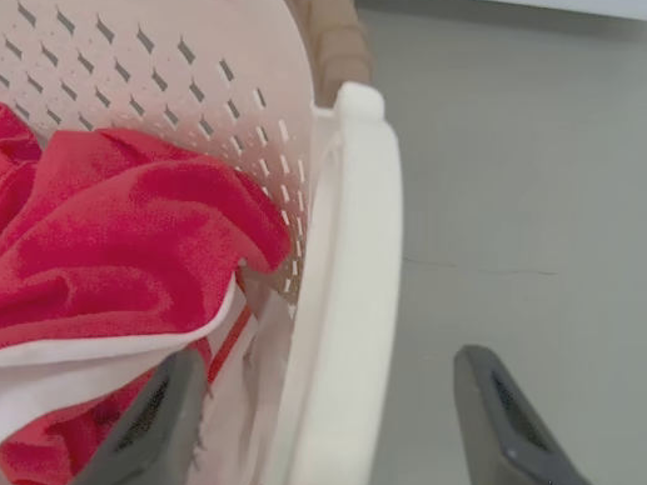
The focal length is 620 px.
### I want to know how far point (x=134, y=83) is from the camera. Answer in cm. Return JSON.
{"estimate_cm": 17.8}

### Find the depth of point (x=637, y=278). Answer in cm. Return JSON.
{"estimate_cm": 26.2}

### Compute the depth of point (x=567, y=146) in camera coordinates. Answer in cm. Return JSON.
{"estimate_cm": 27.2}

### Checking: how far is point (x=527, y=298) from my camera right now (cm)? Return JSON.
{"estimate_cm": 25.9}

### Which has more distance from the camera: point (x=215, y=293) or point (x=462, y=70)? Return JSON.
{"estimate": "point (x=462, y=70)"}

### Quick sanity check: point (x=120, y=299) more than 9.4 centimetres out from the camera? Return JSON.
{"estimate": true}

